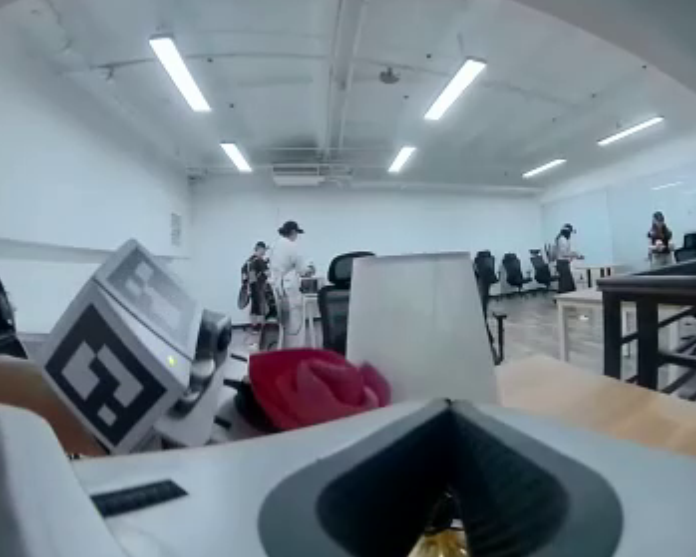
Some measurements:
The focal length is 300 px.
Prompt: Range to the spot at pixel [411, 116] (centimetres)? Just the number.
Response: 427.7

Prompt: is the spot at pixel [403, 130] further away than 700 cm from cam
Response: Nope

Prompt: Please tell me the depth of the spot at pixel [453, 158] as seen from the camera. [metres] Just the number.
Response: 5.191

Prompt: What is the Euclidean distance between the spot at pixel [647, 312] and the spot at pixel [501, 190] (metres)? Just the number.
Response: 5.451

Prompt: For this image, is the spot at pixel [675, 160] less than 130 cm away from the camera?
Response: Nope

